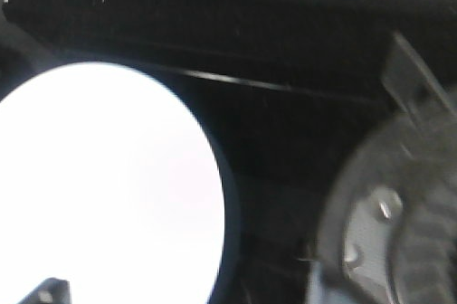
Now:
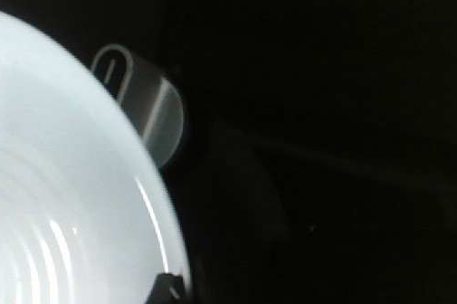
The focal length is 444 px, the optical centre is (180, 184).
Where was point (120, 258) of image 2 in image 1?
out of view
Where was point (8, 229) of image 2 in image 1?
out of view
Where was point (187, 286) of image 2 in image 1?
on the gripper
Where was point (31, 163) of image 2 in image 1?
out of view
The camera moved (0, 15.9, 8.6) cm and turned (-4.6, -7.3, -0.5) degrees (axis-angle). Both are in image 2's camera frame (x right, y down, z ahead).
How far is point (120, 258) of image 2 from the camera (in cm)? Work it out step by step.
Match in image 1: out of view, so can't triangulate
Depth by eye: about 12.5 cm
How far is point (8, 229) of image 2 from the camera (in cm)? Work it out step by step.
Match in image 1: out of view, so can't triangulate
Depth by eye: about 13.8 cm
